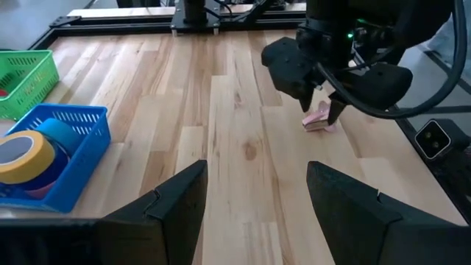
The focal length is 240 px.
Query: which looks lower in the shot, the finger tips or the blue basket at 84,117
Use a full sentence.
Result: The finger tips are lower in the shot.
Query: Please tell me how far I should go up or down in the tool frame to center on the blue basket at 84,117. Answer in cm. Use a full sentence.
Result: For the arm to point straight at the blue basket at 84,117, its up/down shift in the end effector's frame is 4.0 cm down.
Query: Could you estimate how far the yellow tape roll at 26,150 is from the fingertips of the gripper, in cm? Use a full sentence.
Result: The gap between the jaw tips and the yellow tape roll at 26,150 is about 30.6 cm.
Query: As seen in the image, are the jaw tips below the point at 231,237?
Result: No.
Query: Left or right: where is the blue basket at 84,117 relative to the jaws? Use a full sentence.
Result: Aligning the TCP with the blue basket at 84,117 requires a shift to the left.
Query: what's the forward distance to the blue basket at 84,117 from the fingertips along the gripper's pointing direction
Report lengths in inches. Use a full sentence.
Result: The fingertips would draw level with the blue basket at 84,117 after a forward move of 9.8 in.
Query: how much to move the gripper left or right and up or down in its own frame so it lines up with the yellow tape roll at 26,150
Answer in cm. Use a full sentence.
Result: The alignment correction needed for the yellow tape roll at 26,150 in gripper coordinates is 25.7 cm to the left and 5.5 cm down.
